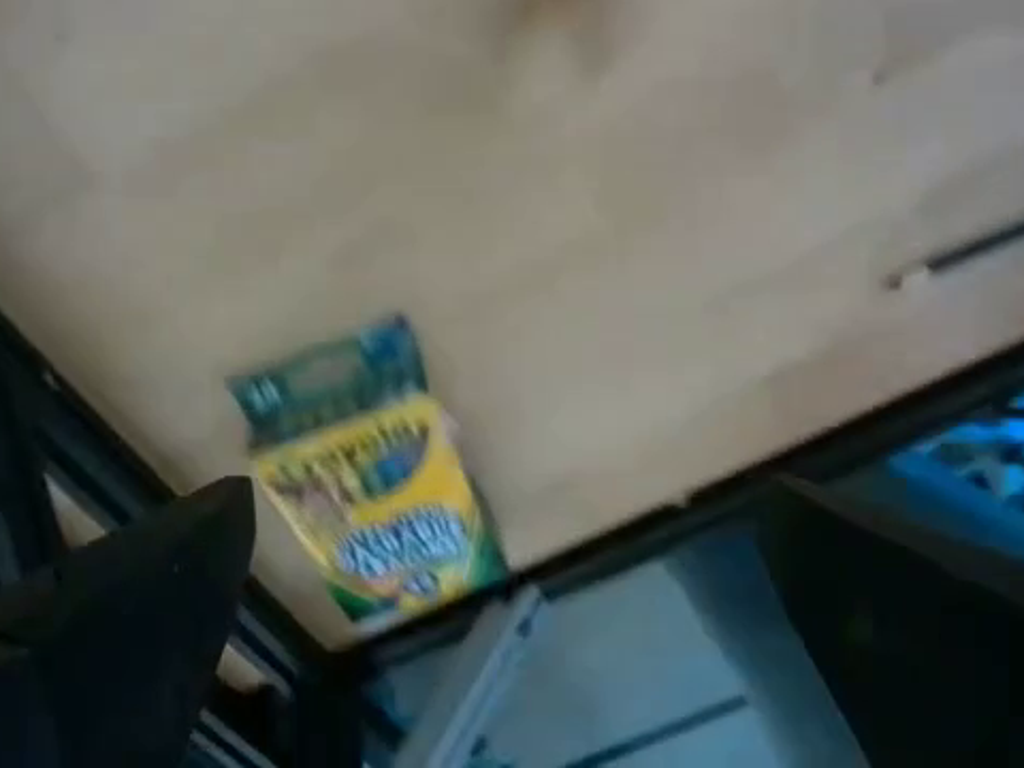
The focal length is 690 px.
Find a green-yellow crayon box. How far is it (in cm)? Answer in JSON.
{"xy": [355, 457], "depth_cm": 25.6}
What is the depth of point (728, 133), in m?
0.233
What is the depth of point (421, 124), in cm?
22.2
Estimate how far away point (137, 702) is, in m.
0.075
